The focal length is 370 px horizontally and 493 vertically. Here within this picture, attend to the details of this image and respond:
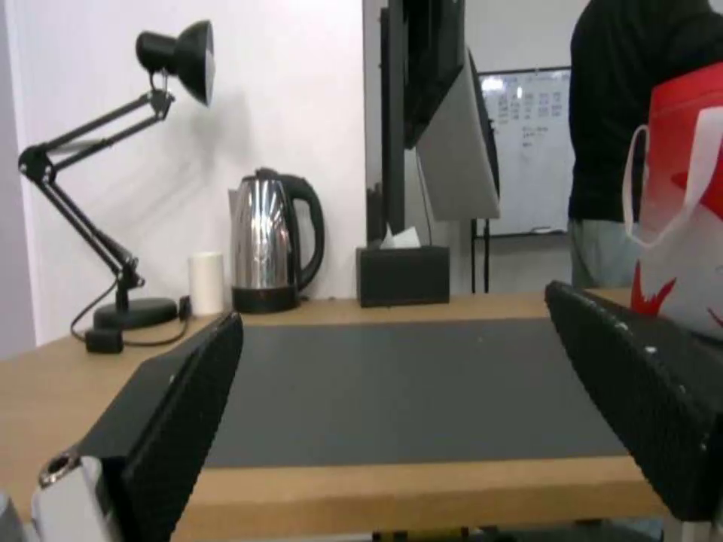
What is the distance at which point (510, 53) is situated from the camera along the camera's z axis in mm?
2795

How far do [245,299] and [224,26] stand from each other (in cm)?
48.3

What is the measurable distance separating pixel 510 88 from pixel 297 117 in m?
2.414

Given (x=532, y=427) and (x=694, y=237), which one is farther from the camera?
(x=694, y=237)

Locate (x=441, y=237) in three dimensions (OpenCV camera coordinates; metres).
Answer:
(0.649, -0.232, 2.923)

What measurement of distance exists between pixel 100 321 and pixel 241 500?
0.597 m

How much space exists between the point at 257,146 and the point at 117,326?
418mm

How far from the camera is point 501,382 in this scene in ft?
1.307

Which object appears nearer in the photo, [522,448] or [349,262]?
[522,448]

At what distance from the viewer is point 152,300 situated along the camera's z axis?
742 millimetres

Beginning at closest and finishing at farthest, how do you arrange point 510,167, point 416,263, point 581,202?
point 416,263
point 581,202
point 510,167

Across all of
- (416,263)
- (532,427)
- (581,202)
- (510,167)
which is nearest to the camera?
(532,427)

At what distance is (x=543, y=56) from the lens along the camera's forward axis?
279.3cm

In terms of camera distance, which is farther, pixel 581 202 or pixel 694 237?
pixel 581 202

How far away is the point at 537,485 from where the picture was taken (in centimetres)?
23.3

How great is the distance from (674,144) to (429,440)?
46.4 centimetres

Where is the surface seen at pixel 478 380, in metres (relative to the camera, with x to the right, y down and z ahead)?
(0.131, 0.087, 0.405)

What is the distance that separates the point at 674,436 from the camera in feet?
0.239

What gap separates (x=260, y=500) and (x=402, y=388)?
0.640 feet

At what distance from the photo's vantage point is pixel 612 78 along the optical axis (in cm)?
111.0

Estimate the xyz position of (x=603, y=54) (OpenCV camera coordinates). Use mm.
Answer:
(757, -518, 1126)

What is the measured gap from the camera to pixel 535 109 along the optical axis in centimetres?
275.6

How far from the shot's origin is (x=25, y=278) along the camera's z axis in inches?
34.78
